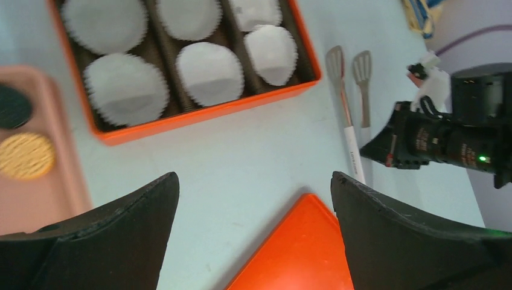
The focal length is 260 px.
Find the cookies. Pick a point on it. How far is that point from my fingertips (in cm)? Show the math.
Where the fingertips would meet: at (254, 176), depth ≈ 14.9 cm
Cookies: at (25, 156), depth ≈ 26.0 cm
Forward = object depth - fingertip depth = 26.0 - 14.9 = 11.1 cm
Right of the fingertips ≈ -23.3 cm
Down from the fingertips ≈ -0.7 cm
Distance = √(forward² + right² + down²) = √(11.1² + (-23.3)² + (-0.7)²) = 25.8 cm
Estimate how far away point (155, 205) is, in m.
0.11
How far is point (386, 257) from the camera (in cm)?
8.6
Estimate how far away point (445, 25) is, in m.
0.64
